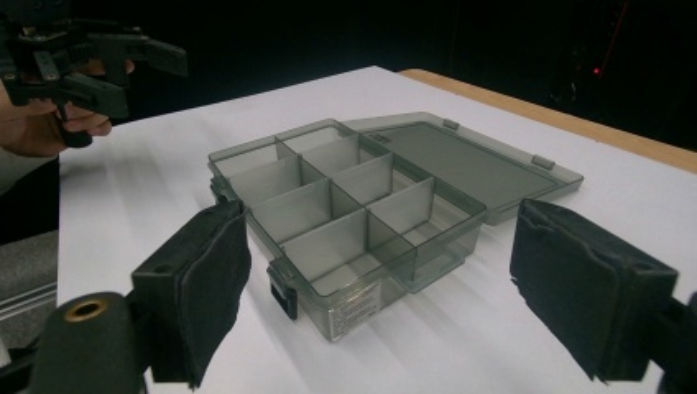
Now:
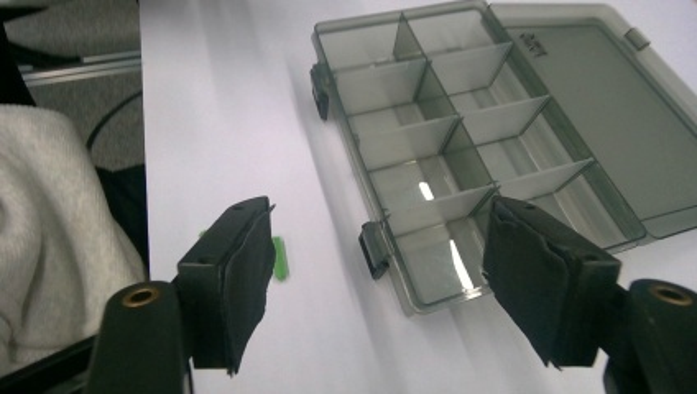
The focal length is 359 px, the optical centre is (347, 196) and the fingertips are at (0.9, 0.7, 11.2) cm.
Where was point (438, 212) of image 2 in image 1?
[333, 248]
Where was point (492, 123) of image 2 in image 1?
[360, 183]
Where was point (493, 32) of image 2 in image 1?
[346, 133]
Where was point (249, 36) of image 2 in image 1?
[158, 185]
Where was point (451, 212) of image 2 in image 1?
[345, 247]
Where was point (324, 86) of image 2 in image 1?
[221, 189]
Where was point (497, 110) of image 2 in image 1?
[357, 170]
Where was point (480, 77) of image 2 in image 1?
[348, 164]
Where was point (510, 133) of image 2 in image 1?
[382, 192]
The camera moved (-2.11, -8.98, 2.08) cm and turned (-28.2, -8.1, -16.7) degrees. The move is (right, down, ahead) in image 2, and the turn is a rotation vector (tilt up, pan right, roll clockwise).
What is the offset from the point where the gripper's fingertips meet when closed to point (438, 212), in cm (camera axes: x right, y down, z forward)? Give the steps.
Same point in image 1: (333, 248)
Lens distortion: small
Without the rotation = (333, 248) rotated by (28.2, 8.1, 16.7) degrees = (397, 69)
Shift in y = 69 - 212 = -143 px
Pixels from centre = 69 - 196 = -127 px
Depth = (focal length * move down - pixels from centre * move ahead) / shift = (359 * (-8.98) - (-127) * 2.08) / (-143) = (-3223.82 - (-264.16)) / (-143) = -2959.66 / (-143) = 20.7 cm
Right of the camera = (x - centre x) * depth / focal length = (438 - 347) * 20.7 / 359 = 5.2 cm
Down from the camera = (y - centre y) * depth / focal length = (212 - 196) * 20.7 / 359 = 0.9 cm
Offset = (right, down, depth) - fingertips = (5.2, 0.9, 20.7) - (0.9, 0.7, 11.2) = (4.3, 0.2, 9.5) cm
Between the fingers? no
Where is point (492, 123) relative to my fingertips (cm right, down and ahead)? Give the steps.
Same point in image 1: (360, 183)
Lens distortion: small
Without the rotation = (360, 183) rotated by (28.2, 8.1, 16.7) degrees = (451, 1)
Shift in y = 1 - 123 = -122 px
Pixels from centre = 1 - 196 = -195 px
Depth = (focal length * move down - pixels from centre * move ahead) / shift = (359 * (-8.98) - (-195) * 2.08) / (-122) = (-3223.82 - (-405.6)) / (-122) = -2818.22 / (-122) = 23.1 cm
Right of the camera = (x - centre x) * depth / focal length = (492 - 347) * 23.1 / 359 = 9.3 cm
Down from the camera = (y - centre y) * depth / focal length = (123 - 196) * 23.1 / 359 = -4.7 cm
Offset = (right, down, depth) - fingertips = (9.3, -4.7, 23.1) - (0.9, 0.7, 11.2) = (8.4, -5.4, 11.9) cm
Between the fingers? no
